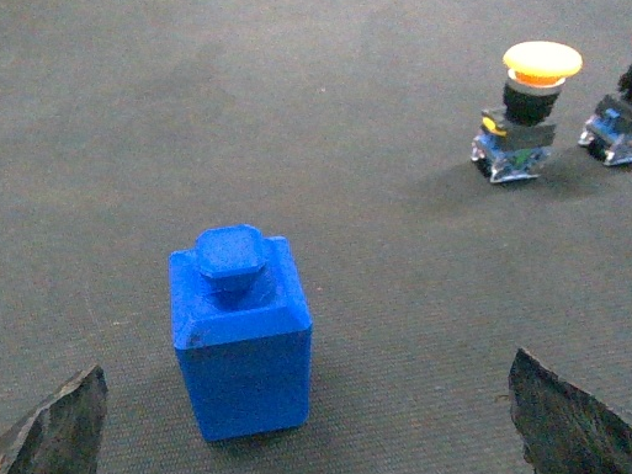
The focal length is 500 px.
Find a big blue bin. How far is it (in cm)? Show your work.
Pixel: (240, 317)
Edge pixels: (173, 342), (310, 317)
Size in pixels = √((310 - 173)² + (342 - 317)²) = 139 px
Physical size ≈ 4.5 cm
Depth = focal length × physical size / size in pixels = 500 × 4.5 / 139 = 16.2 cm
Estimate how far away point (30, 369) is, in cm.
24.2
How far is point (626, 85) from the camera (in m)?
0.303
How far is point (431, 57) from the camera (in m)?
0.476
